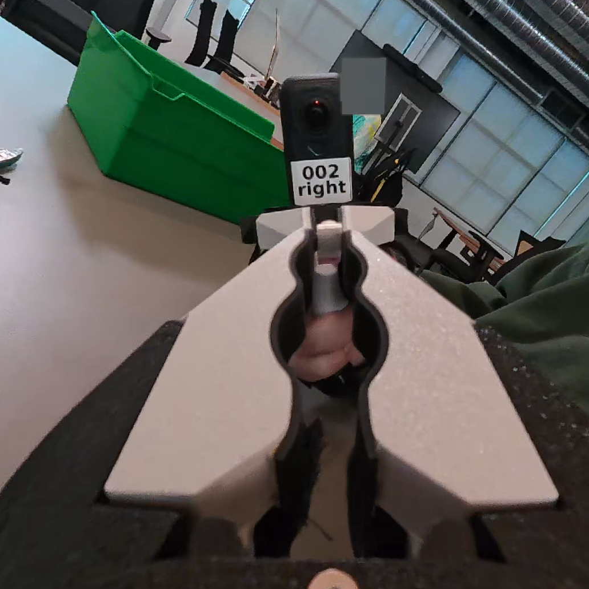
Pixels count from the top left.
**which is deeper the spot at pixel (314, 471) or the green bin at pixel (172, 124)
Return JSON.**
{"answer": "green bin at pixel (172, 124)"}

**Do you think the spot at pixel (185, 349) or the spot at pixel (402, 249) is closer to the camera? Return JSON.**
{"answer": "spot at pixel (185, 349)"}

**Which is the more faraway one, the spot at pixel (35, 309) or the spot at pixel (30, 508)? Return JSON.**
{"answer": "spot at pixel (35, 309)"}

